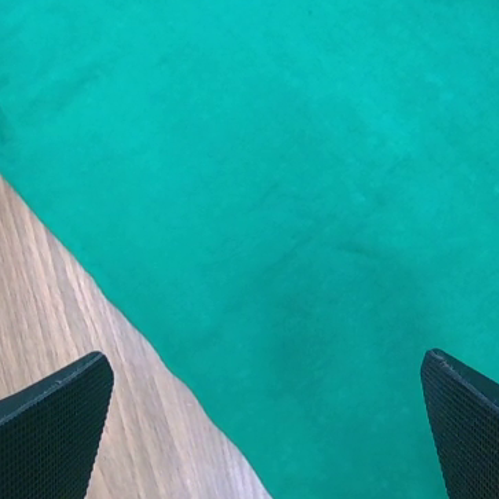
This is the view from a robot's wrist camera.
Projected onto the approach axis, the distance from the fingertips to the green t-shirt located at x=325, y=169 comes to 13.0 centimetres.
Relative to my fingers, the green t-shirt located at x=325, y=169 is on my right.
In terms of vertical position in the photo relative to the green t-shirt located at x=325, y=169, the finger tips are further down.
